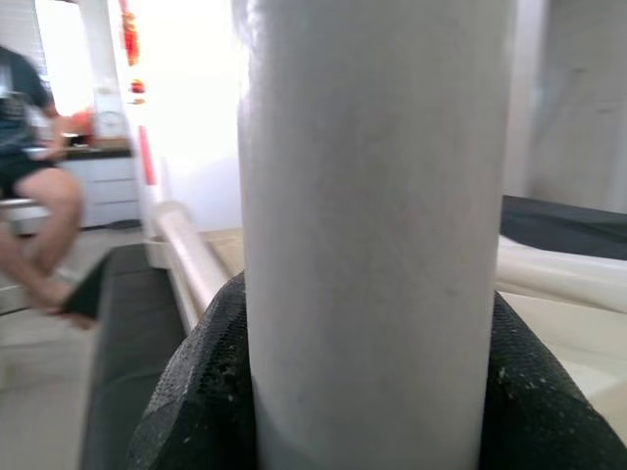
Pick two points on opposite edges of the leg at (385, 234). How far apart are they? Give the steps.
True size ≈ 3.8 cm
Edges: (245, 234), (498, 234)
Size in the image = 498 - 245 = 253 px
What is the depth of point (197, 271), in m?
0.342
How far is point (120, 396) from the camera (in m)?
0.257
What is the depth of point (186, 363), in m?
0.061
